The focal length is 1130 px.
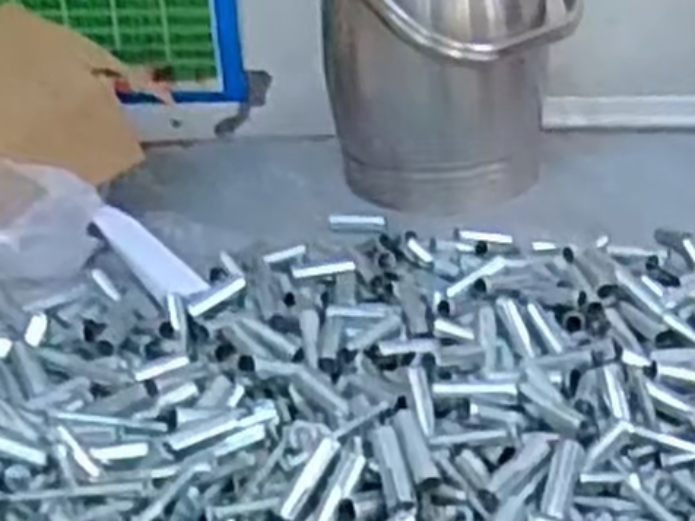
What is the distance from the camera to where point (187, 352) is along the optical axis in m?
0.624

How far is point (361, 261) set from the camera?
26.58 inches

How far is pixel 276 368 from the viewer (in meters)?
0.583

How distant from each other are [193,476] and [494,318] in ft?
0.570

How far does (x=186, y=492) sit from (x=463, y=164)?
1.213ft

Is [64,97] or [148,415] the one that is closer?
[148,415]

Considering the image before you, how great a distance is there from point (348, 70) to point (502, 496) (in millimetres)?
406

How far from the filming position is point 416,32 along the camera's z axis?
0.734m

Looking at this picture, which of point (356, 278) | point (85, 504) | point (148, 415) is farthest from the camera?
point (356, 278)

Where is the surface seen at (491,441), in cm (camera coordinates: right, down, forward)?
(6.2, 7.8, 48.7)

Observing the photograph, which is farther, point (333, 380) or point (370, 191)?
point (370, 191)

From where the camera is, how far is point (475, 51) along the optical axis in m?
0.749

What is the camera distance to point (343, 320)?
2.008 feet

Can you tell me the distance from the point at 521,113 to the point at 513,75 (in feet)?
0.094

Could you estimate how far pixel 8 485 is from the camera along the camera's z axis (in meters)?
0.511

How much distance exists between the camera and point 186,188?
87.2cm

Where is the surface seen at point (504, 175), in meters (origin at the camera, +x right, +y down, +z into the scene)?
(0.113, -0.061, 0.803)

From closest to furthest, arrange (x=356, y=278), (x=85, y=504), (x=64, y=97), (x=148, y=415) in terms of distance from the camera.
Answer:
(x=85, y=504) < (x=148, y=415) < (x=356, y=278) < (x=64, y=97)

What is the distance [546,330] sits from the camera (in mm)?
591

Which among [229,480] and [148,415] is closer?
[229,480]

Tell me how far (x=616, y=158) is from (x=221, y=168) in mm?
308

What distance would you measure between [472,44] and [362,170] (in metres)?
0.121

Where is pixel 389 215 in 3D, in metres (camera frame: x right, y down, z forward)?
(0.030, -0.032, 0.792)
